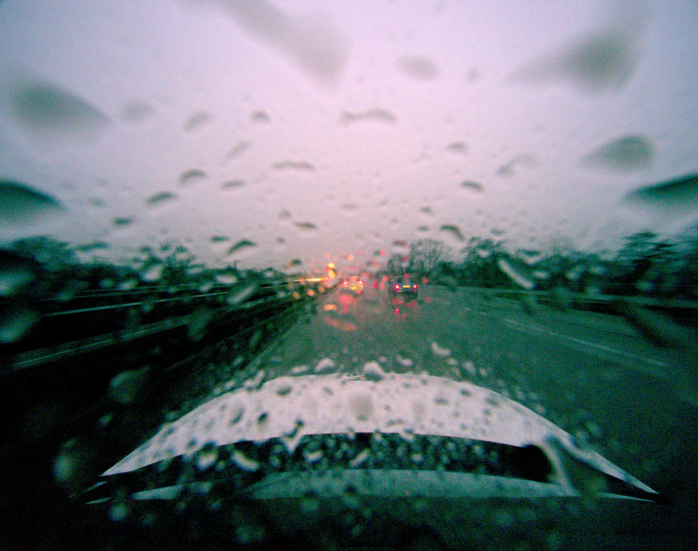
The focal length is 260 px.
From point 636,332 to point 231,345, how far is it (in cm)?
996

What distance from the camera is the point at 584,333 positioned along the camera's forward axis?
6701 mm

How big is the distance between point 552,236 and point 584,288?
7.48m

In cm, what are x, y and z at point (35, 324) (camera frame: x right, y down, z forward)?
(-311, 49, 255)

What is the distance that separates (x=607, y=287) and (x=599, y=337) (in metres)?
22.7

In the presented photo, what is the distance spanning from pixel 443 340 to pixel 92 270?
5233 cm

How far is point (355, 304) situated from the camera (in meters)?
21.1

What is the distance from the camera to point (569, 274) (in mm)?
25886

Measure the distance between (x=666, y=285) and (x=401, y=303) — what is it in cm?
1684

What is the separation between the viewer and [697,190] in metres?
17.2

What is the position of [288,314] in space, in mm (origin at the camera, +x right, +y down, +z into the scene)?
(-2624, 1617, 10465)

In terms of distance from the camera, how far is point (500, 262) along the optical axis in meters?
35.5

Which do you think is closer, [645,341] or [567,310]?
[645,341]

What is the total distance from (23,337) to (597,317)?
43.2 feet

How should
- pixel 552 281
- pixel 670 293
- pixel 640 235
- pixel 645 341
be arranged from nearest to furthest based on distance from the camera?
pixel 645 341
pixel 670 293
pixel 552 281
pixel 640 235

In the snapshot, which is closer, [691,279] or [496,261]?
[691,279]

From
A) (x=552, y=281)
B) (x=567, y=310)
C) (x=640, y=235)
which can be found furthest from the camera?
(x=640, y=235)

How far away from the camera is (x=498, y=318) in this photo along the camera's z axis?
8.84 meters

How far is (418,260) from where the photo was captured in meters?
16.7

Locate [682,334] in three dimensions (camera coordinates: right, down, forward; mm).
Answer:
(7940, 1445, 6303)

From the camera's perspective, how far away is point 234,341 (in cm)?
612

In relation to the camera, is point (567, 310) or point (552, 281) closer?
point (567, 310)

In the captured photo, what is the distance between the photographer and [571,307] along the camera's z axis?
1101cm
